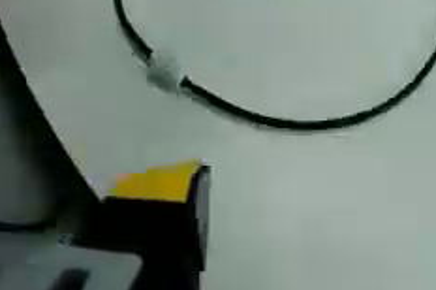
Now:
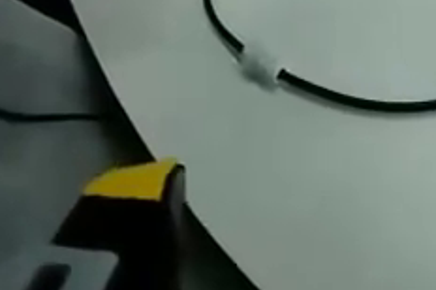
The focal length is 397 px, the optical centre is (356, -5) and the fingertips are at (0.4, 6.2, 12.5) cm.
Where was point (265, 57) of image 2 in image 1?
[173, 64]
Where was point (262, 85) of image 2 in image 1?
[165, 89]
